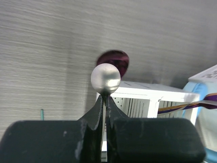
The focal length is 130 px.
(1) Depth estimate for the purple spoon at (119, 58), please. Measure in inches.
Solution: 5.7 in
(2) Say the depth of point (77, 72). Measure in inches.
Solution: 12.4 in
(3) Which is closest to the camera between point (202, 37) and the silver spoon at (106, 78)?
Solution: the silver spoon at (106, 78)
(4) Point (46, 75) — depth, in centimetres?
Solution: 30.0 cm
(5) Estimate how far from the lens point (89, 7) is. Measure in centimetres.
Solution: 30.4 cm
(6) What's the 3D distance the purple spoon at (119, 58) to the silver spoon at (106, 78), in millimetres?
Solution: 29 mm
